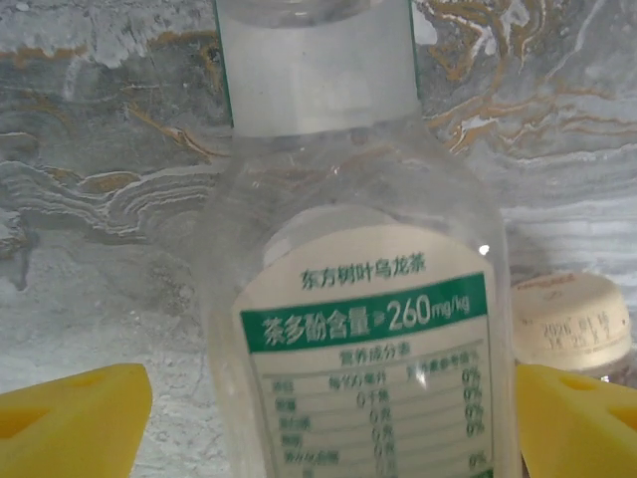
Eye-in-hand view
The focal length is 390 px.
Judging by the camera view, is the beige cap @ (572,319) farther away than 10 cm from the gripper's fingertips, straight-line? No
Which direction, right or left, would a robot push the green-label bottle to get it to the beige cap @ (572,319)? right
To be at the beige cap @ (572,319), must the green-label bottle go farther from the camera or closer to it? farther
